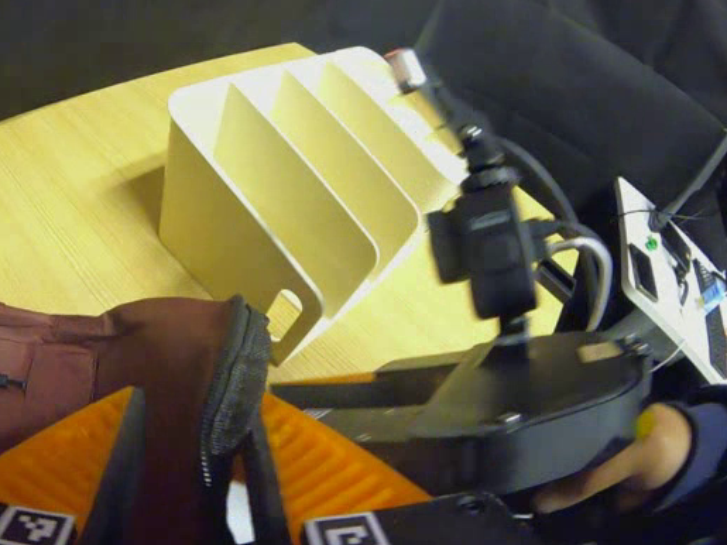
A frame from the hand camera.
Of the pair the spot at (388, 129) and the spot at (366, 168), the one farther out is the spot at (388, 129).
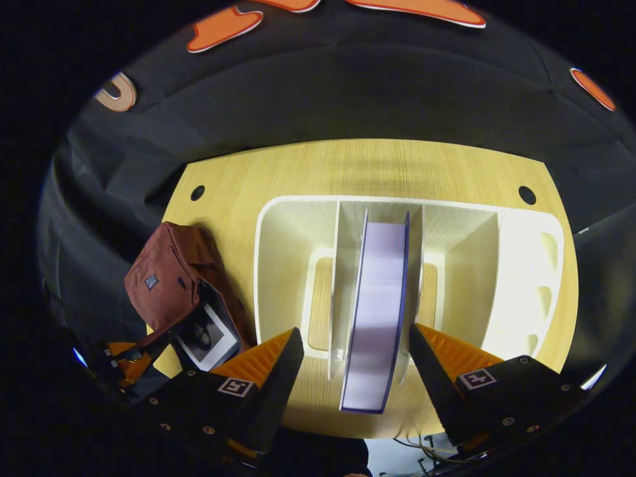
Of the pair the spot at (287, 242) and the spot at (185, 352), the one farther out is the spot at (185, 352).
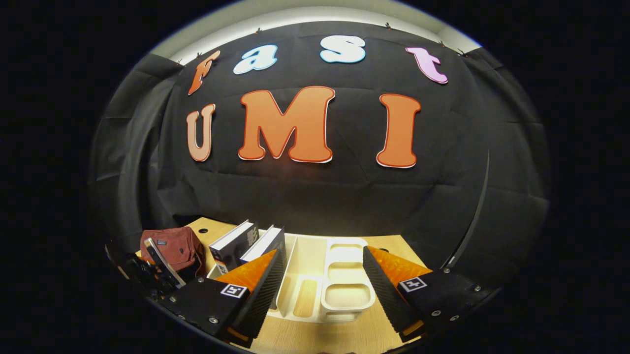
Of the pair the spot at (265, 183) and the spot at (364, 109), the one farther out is the spot at (265, 183).
